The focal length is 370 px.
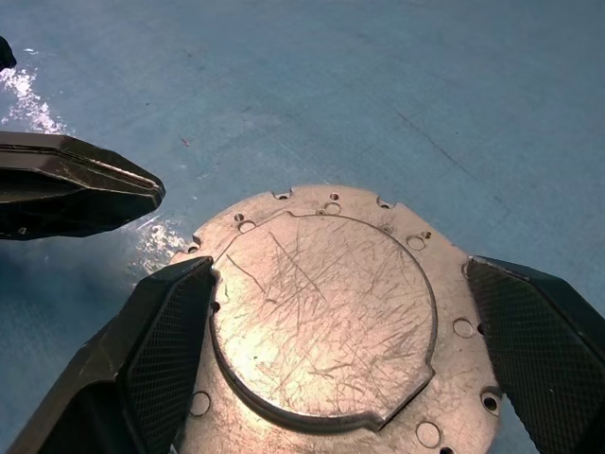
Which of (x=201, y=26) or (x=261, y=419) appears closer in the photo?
(x=261, y=419)

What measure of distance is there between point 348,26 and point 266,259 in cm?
23.1

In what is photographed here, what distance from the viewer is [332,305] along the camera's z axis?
0.09 meters

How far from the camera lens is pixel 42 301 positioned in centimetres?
14.6

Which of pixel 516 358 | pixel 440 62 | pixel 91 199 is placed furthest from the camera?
pixel 440 62

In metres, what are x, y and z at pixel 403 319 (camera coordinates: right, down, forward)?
(0.025, 0.022, 0.088)

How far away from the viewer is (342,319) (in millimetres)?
88

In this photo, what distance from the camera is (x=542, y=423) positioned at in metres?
0.07

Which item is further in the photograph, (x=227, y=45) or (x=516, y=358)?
(x=227, y=45)

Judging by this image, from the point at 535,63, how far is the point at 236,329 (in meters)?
0.26

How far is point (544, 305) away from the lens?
70 mm

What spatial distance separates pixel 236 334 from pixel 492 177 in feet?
0.50

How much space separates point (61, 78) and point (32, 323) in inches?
6.50

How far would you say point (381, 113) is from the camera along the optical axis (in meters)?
0.21

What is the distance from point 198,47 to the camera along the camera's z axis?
0.25 m

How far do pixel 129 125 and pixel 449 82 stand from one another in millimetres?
190

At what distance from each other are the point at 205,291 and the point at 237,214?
29 millimetres

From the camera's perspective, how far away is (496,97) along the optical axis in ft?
0.71

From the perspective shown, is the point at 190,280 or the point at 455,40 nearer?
the point at 190,280

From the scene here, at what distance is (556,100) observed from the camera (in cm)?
21.4

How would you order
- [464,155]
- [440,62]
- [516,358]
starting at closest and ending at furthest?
[516,358] < [464,155] < [440,62]

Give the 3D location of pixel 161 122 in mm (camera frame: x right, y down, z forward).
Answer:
(-77, -59, 210)

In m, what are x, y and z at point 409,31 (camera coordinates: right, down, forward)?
(0.079, -0.139, 0.262)
